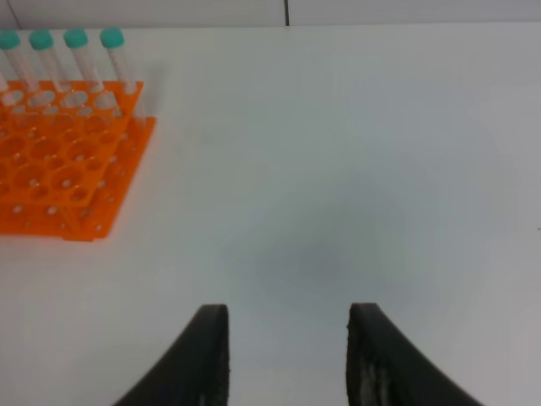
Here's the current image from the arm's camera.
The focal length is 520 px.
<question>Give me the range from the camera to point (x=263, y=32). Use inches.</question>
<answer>Its depth is about 26.1 in.</answer>
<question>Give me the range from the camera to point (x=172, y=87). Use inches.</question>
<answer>Its depth is about 23.6 in.</answer>
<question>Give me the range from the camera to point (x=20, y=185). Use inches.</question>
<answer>Its depth is about 17.6 in.</answer>
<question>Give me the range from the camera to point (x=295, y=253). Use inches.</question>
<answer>Its depth is about 17.0 in.</answer>
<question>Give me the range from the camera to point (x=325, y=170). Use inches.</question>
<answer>Its depth is about 19.4 in.</answer>
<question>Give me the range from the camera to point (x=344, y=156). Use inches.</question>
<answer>Its depth is about 19.8 in.</answer>
